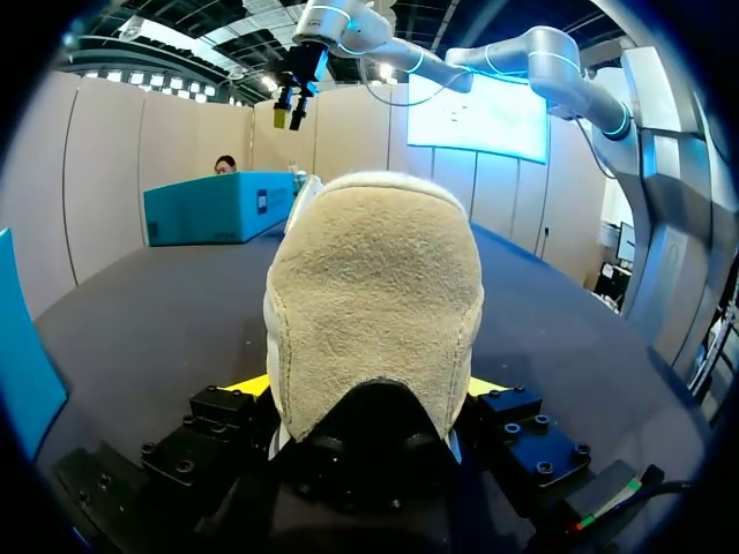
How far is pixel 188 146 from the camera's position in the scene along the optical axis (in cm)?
165.0

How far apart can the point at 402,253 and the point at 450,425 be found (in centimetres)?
6.6

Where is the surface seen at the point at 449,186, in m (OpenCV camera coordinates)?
(0.753, -0.881, 2.022)

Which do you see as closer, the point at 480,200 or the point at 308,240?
the point at 308,240

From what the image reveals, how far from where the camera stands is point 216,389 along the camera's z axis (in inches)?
3.05

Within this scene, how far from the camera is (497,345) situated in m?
0.184

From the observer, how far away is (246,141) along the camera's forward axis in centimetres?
226.5

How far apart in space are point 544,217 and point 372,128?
1908 mm

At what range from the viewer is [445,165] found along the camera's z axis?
1.961 meters

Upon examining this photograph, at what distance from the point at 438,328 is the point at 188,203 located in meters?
0.529

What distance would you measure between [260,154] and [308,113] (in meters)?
0.740

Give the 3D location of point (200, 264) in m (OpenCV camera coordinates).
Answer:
(-0.264, -0.028, 0.321)

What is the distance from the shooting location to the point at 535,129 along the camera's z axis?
1.127m

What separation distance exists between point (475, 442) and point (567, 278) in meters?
0.452

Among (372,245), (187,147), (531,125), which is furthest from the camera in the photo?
(187,147)

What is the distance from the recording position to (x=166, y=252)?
38.1 centimetres

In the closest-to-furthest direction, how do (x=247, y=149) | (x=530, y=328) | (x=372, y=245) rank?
(x=372, y=245), (x=530, y=328), (x=247, y=149)

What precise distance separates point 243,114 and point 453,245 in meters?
3.155

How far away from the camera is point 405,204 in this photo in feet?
0.242

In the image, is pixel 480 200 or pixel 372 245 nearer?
pixel 372 245

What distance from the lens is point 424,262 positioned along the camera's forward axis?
76mm

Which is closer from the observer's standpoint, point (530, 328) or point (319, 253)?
point (319, 253)

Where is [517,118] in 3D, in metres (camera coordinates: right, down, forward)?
(1.039, -1.136, 1.157)
